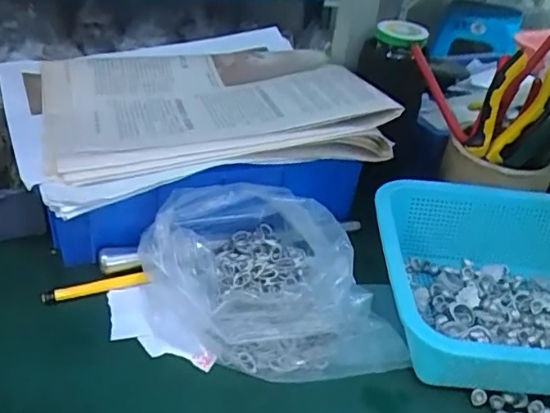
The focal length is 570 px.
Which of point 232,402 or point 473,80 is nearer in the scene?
point 232,402

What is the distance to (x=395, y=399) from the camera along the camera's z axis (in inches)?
15.79

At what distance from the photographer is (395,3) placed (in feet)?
4.973

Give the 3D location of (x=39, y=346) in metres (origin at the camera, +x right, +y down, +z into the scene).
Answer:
(-0.176, 0.104, 0.425)

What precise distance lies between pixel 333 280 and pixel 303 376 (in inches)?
2.81

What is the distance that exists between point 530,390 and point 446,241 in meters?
0.140

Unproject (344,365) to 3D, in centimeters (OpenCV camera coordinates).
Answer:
(5.0, 11.5, 41.1)

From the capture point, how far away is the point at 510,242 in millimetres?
510

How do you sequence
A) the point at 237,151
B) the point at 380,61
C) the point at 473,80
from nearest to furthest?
the point at 237,151 < the point at 380,61 < the point at 473,80

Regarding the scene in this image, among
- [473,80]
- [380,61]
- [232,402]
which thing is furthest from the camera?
[473,80]

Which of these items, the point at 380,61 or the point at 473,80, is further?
the point at 473,80

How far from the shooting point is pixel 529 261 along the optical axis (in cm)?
51.4

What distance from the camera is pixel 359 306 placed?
0.431 m

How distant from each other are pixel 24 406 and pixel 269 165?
0.248m

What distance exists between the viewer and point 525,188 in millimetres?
502

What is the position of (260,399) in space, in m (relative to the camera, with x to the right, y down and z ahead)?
(-0.010, 0.133, 0.393)

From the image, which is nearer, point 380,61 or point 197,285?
point 197,285

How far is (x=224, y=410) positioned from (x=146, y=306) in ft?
0.326

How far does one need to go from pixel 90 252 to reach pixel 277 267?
0.167m

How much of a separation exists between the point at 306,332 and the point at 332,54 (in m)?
0.261

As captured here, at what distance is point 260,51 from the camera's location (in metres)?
0.586

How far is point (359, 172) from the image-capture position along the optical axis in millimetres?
503

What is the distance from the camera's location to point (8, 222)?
48.3 cm
